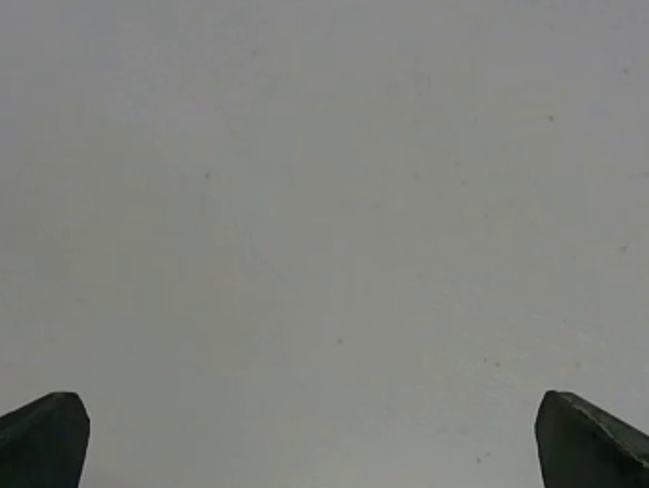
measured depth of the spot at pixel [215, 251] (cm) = 41.6
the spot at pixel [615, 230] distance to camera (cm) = 48.0
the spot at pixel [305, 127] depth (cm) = 46.2
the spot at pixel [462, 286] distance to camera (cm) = 44.0
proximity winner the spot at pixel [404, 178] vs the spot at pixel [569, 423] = spot at pixel [569, 423]
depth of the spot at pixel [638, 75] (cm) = 53.8
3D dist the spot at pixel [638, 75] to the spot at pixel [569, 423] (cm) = 47.3
